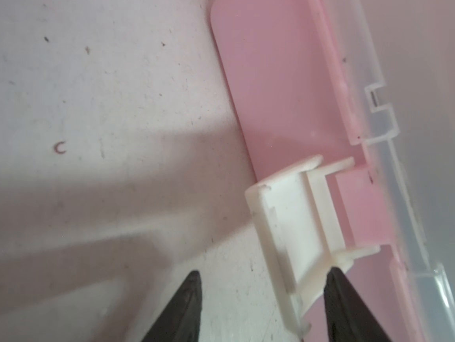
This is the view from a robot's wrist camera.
Work out how much the end effector should move sideways and vertically to point at the white latch located at (290,230). Give it in centimetres. Right by 1.2 centimeters, up by 0.8 centimeters
In the approach direction, what's the distance between the fingertips and the white latch located at (290,230), in centimetres? 1.8 centimeters
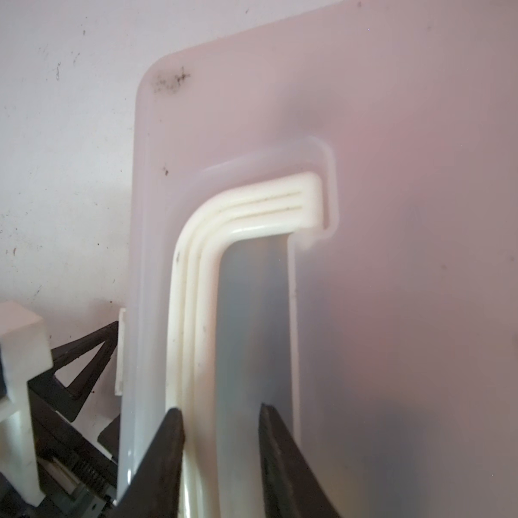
Work out how much the end effector should move sideways and vertically to point at the white handle located at (200,269). Give it in centimetres. Left by 0.5 centimeters, up by 3.8 centimeters
In the approach direction, what's the distance between the fingertips and the white handle located at (200,269), in centimetres? 2.8 centimeters
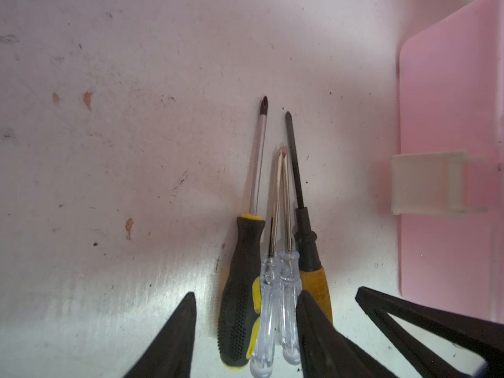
In the approach direction, what's the distance between the fingertips and the black-yellow handle located at (237,295), in centimetres? 2.2 centimeters
